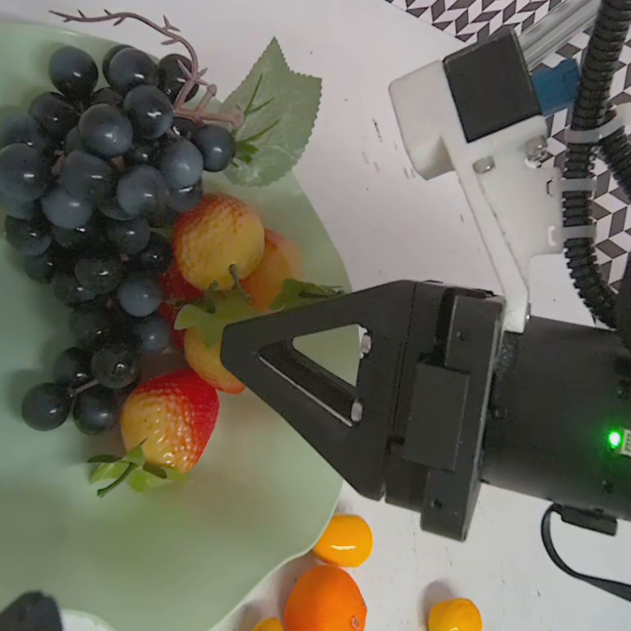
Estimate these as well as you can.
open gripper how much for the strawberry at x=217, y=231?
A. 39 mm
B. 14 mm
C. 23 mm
A.
